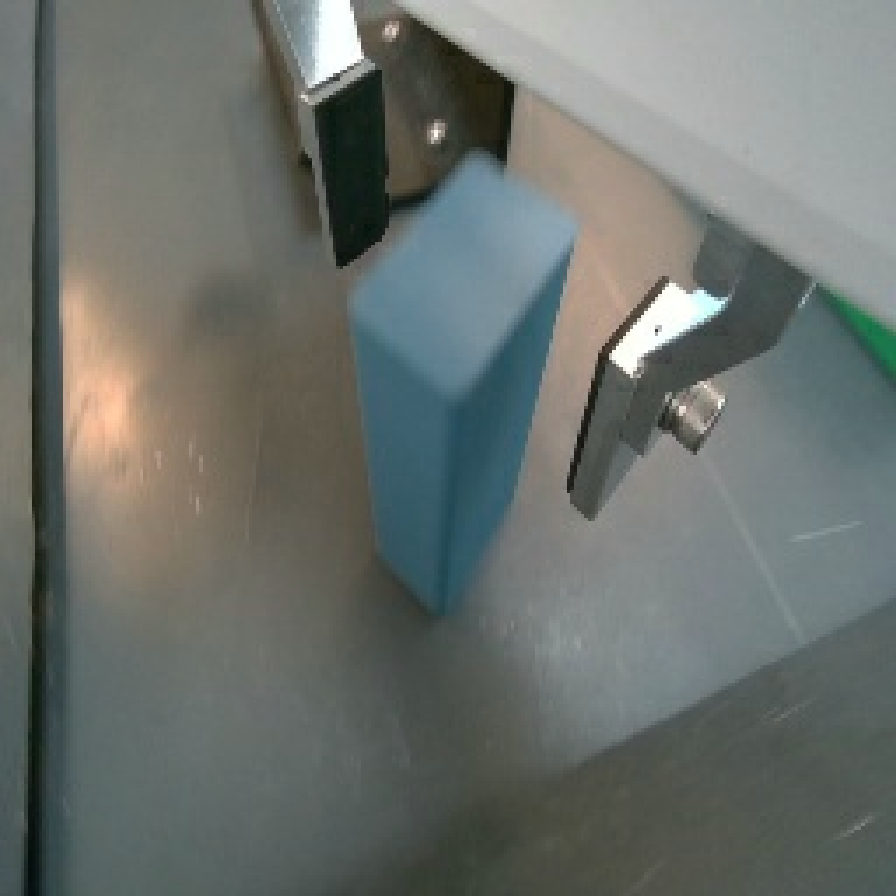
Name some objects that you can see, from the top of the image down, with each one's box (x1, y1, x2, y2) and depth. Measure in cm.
- blue rectangular block: [350, 154, 578, 612]; 11.5 cm
- green object: [833, 298, 896, 378]; 24.3 cm

